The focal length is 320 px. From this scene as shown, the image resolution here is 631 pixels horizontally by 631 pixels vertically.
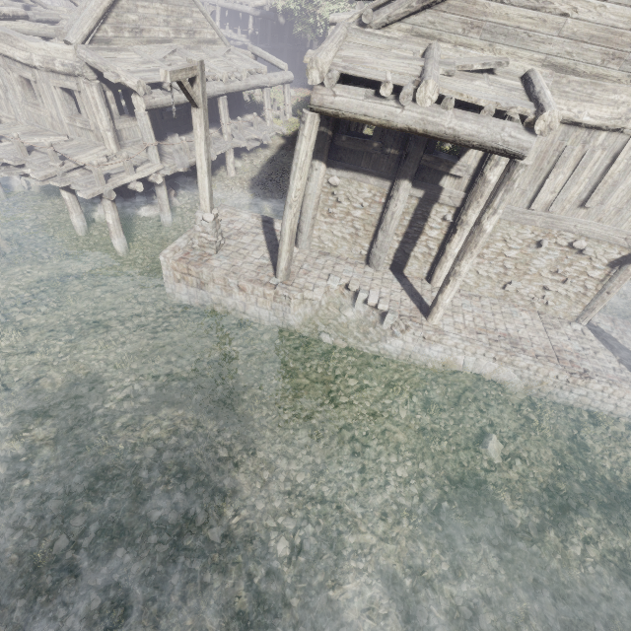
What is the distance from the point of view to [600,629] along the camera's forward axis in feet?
18.4

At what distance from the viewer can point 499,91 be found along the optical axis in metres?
6.47

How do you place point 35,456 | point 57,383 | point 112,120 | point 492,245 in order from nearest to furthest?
point 35,456, point 57,383, point 492,245, point 112,120

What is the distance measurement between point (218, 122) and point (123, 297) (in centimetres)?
1205

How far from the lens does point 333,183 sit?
378 inches

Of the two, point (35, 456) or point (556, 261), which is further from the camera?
point (556, 261)

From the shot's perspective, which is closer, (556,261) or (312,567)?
(312,567)

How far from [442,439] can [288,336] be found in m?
5.07

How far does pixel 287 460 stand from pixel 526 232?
30.0 ft

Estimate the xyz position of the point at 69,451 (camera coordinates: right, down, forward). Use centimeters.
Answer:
(-524, 289, 672)

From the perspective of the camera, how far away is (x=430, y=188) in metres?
9.04

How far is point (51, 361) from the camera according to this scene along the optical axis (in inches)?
327

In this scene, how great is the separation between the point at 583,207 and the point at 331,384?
8.28 metres

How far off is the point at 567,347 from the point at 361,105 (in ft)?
29.6

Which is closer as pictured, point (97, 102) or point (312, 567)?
point (312, 567)

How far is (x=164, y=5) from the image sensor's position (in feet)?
41.7

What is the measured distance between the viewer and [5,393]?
24.6 ft

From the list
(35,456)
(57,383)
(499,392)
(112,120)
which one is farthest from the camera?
(112,120)

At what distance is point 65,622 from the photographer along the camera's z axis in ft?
16.0

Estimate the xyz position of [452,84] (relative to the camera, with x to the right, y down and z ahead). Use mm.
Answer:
(2773, -4695, 6406)

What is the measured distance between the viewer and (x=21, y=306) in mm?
9578

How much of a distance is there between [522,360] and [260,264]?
803 cm

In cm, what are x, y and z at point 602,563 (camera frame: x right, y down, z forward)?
(580, 501, 637)
